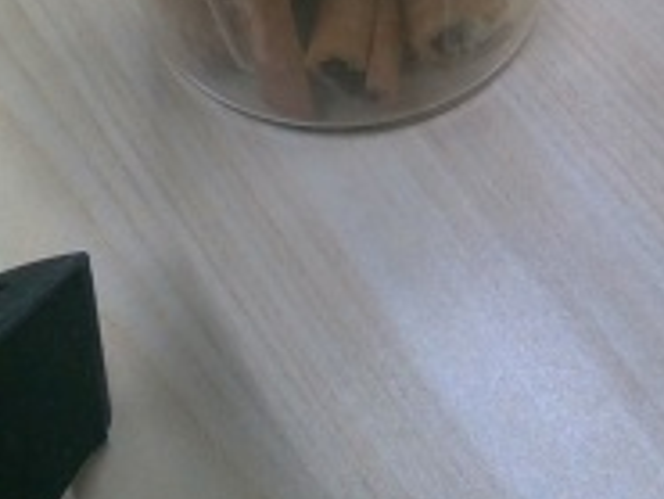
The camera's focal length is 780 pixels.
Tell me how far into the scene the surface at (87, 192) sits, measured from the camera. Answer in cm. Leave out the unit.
11.6
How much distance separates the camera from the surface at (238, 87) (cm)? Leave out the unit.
11.5
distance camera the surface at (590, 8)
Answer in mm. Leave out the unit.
122
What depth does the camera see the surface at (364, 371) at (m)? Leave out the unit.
0.100
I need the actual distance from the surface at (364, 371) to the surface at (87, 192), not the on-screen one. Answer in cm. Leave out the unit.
4.8
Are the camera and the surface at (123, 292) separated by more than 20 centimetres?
No.
